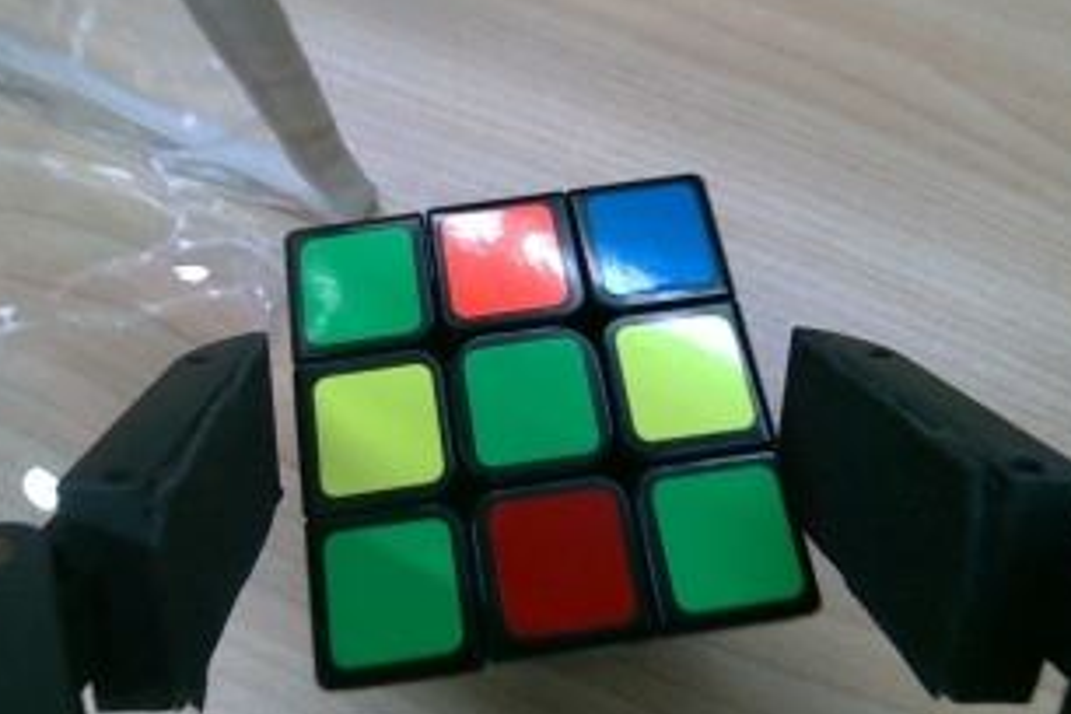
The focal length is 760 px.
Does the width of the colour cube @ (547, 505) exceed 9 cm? no
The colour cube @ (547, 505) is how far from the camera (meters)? 0.086
